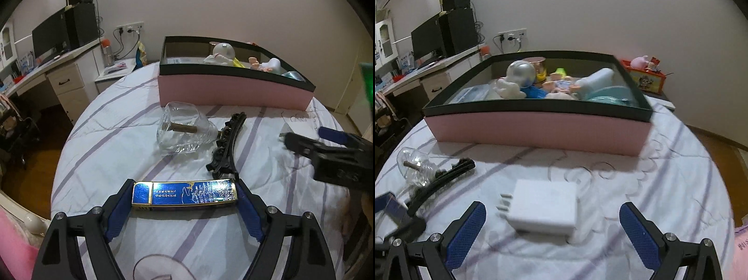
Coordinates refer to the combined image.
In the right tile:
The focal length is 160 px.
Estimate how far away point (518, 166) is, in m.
0.157
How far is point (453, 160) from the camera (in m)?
0.167
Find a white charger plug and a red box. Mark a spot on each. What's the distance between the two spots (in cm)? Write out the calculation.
White charger plug: at (546, 208), depth ≈ 10.8 cm
Red box: at (645, 77), depth ≈ 85.5 cm
Difference across the image ≈ 86.8 cm
Depth difference = 85.5 - 10.8 = 74.7 cm
Total distance = √(difference across the image² + depth difference²) = √(86.8² + 74.7²) = 114.5 cm
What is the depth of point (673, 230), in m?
0.098
